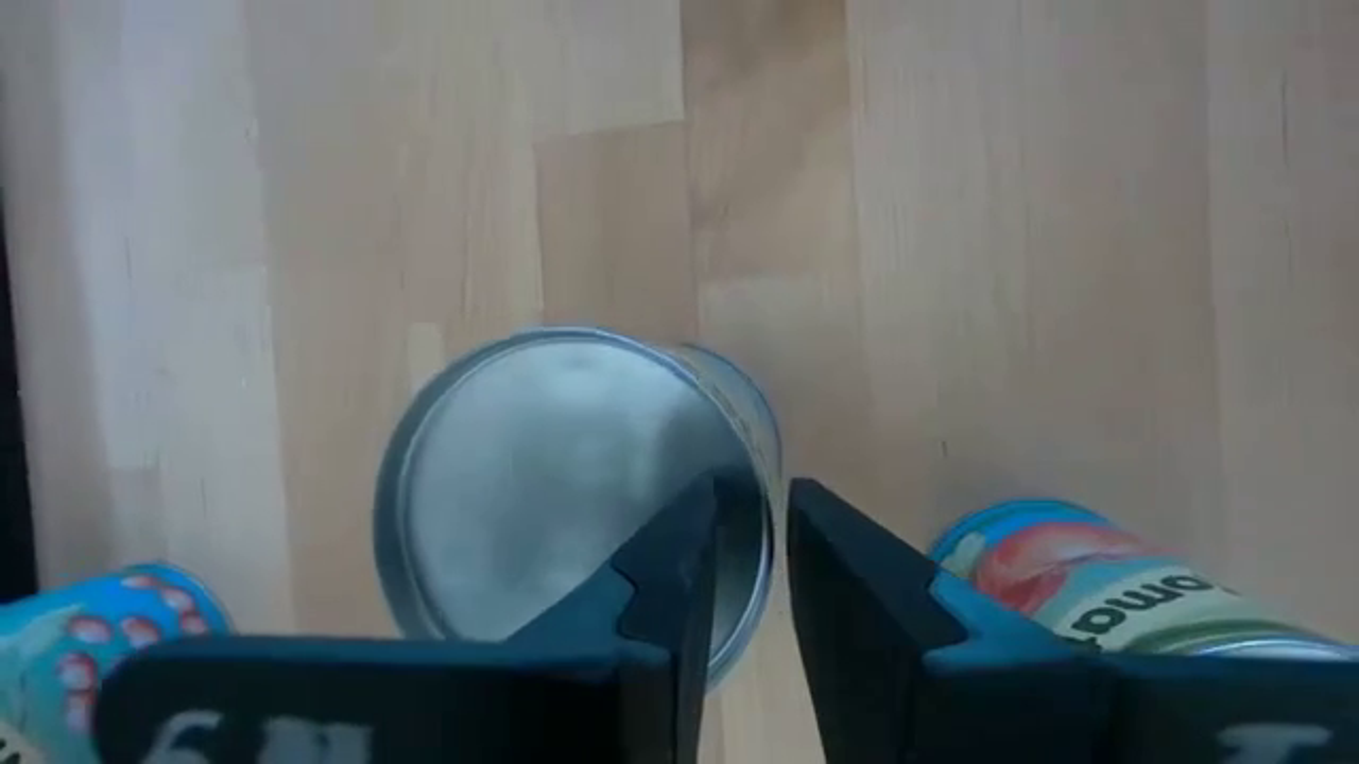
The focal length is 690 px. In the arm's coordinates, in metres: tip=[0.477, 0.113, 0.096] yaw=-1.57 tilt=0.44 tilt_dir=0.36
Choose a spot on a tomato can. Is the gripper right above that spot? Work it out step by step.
Tomato can: pixel (1111, 593)
Spot straight below the gripper: (749, 509)
Offset right in the image: about 0.062 m
Offset up in the image: about -0.016 m
Image right, in the arm's axes = (cos(yaw), sin(yaw)) = (cos(-1.57), sin(-1.57)) = (0.001, -1.000)
Image up, in the arm's axes = (-sin(yaw), cos(yaw)) = (1.000, 0.001)
Move = offset right * image right + offset up * image up = 0.062 * (0.001, -1.000) + (-0.016) * (1.000, 0.001) = (-0.016, -0.062) m
Goal = tip + move = (0.477, 0.113) + (-0.016, -0.062) = (0.461, 0.051) m
Distance to move = sqrt((-0.016)^2 + (-0.062)^2) = 0.064 m
Lined up (within 0.02 m)? 0.064 >= 0.02, so no
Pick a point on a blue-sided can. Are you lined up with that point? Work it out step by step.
Blue-sided can: pixel (73, 629)
Spot straight below the gripper: (749, 509)
Offset right in the image: about -0.195 m
Offset up in the image: about -0.043 m
Image right, in the arm's axes = (cos(yaw), sin(yaw)) = (cos(-1.57), sin(-1.57)) = (0.001, -1.000)
Image up, in the arm's axes = (-sin(yaw), cos(yaw)) = (1.000, 0.001)
Move = offset right * image right + offset up * image up = -0.195 * (0.001, -1.000) + (-0.043) * (1.000, 0.001) = (-0.043, 0.195) m
Goal = tip + move = (0.477, 0.113) + (-0.043, 0.195) = (0.434, 0.308) m
Distance to move = sqrt((-0.043)^2 + 0.195^2) = 0.200 m
Lined up (within 0.02 m)? 0.200 >= 0.02, so no
